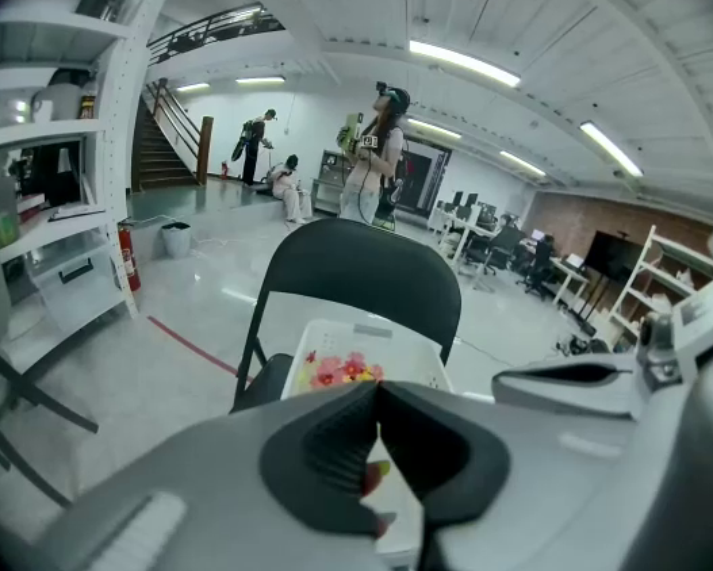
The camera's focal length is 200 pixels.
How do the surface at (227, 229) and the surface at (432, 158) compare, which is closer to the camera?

the surface at (227, 229)

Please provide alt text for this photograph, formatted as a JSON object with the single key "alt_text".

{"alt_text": "Wide-angle view past a gripper toward a black chair holding a white bin of small colorful items, with several people in the background."}

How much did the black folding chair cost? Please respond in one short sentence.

The price of the chair cannot be determined from the photograph.

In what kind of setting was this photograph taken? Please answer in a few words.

An indoor workspace or laboratory

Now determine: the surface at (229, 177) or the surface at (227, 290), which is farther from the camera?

the surface at (229, 177)

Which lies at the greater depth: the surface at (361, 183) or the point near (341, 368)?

the surface at (361, 183)

